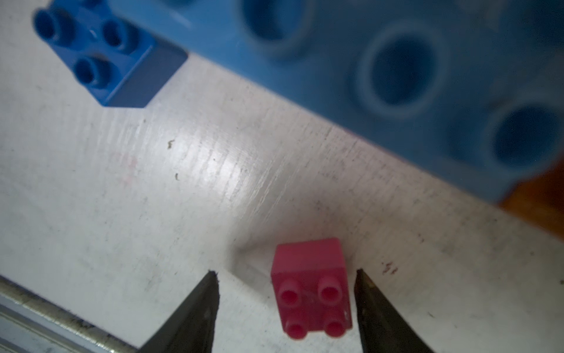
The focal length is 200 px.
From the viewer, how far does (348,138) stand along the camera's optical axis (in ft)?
0.287

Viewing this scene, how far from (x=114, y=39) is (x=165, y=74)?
1.7 cm

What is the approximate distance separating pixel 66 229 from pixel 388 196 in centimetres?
17.0

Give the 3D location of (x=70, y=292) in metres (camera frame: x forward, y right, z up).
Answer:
(0.118, -0.129, -0.067)

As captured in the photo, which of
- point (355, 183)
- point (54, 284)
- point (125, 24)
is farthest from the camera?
point (54, 284)

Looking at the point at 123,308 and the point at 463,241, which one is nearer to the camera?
the point at 463,241

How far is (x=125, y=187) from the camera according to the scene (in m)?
0.100

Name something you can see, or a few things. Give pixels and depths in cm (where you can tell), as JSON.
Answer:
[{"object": "long light blue brick", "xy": [366, 76]}, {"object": "pink brick", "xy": [311, 287], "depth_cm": 8.2}]

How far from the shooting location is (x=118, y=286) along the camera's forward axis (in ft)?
0.375

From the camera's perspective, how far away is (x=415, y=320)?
0.352 feet

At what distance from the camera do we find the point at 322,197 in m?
0.094

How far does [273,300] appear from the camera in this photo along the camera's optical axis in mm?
110

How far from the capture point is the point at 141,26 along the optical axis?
0.069 metres

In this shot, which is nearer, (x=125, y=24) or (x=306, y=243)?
(x=125, y=24)

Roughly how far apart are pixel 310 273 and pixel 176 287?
8.2cm

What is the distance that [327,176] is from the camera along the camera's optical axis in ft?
0.301

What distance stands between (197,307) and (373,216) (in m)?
0.084

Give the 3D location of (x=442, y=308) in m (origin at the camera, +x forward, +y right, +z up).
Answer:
(0.104, 0.083, -0.068)
